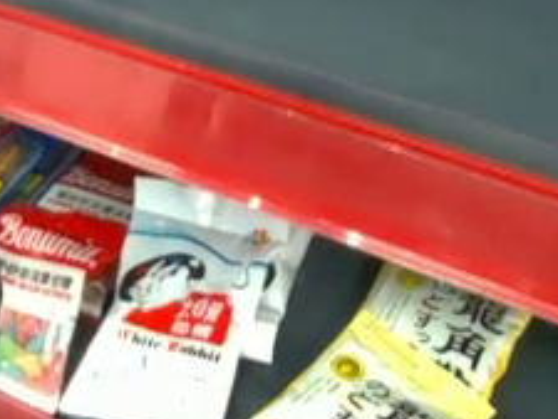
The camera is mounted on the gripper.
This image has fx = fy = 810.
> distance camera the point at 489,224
approx. 24.0 cm
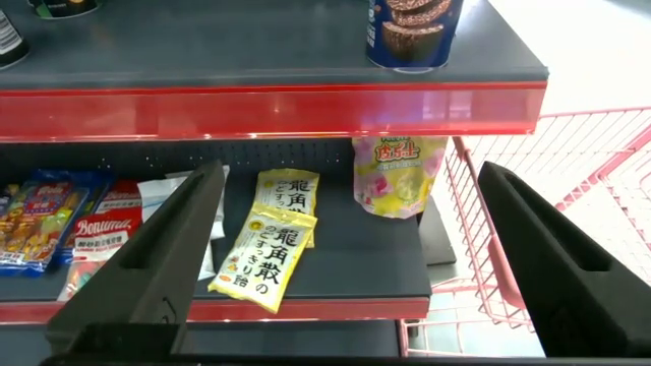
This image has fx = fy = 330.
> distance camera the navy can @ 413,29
approx. 22.3 cm
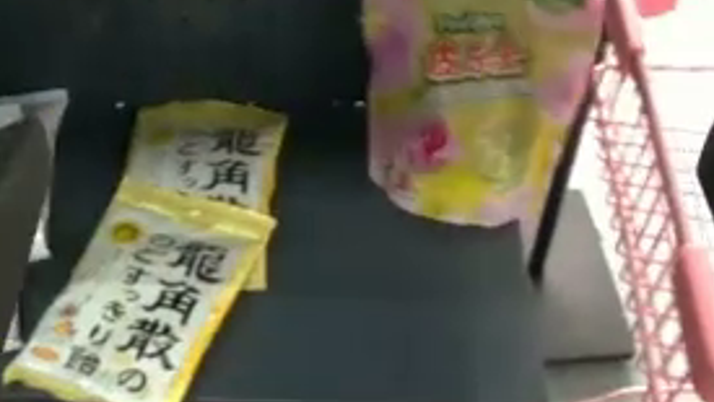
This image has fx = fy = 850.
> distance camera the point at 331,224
approx. 72.9 cm
